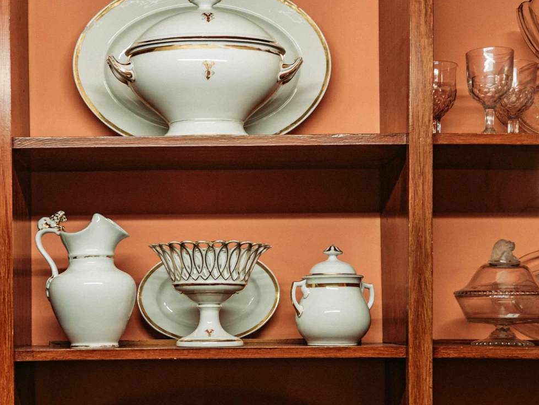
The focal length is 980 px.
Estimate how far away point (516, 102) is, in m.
2.035
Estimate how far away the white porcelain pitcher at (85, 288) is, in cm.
196.1
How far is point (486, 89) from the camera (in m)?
1.989
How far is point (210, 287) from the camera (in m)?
1.941
